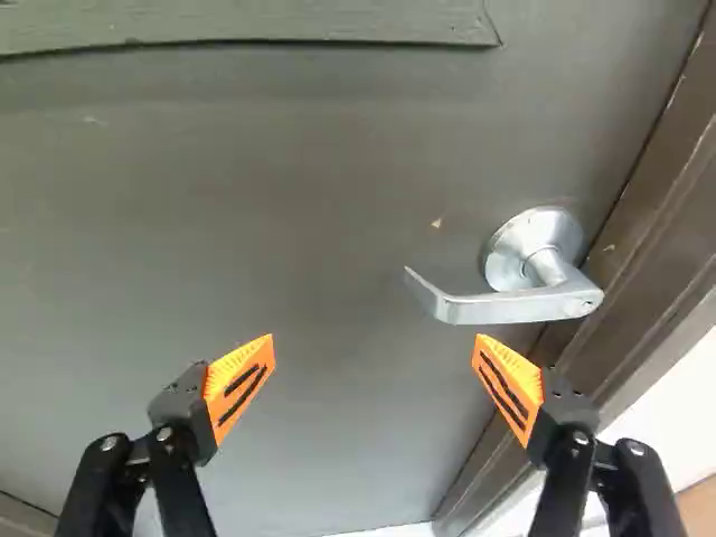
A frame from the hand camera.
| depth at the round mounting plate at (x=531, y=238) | 0.221 m |
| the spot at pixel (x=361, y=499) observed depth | 0.598 m |
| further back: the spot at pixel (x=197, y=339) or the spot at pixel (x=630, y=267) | the spot at pixel (x=197, y=339) |
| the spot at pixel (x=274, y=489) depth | 0.506 m |
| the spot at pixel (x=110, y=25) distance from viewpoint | 0.124 m |
